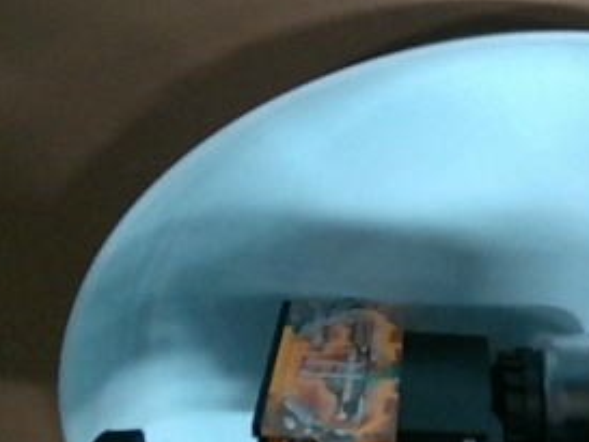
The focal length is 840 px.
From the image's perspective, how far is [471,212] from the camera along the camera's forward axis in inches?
6.34

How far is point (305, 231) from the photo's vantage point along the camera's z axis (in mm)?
169

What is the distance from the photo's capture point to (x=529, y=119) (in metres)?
0.15

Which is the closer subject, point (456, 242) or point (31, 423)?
point (456, 242)

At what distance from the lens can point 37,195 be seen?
174mm

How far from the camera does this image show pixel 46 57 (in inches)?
6.13

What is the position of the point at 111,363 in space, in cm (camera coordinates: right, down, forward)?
(-3.6, 2.8, 18.1)

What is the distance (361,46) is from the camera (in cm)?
14.6

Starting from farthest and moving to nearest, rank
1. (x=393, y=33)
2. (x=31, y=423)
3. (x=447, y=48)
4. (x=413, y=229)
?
(x=31, y=423) > (x=413, y=229) > (x=393, y=33) > (x=447, y=48)

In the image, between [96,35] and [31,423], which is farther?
[31,423]

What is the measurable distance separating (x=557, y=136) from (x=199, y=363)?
0.09m

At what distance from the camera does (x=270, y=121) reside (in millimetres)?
144

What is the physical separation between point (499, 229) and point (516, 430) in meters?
0.04

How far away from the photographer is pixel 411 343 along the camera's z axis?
6.57 inches

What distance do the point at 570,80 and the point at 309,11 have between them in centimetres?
4.7

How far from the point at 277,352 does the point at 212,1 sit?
0.220 ft

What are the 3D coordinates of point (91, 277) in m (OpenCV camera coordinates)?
(-0.035, 0.009, 0.159)

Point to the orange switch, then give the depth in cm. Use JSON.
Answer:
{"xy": [434, 421], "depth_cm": 15.1}
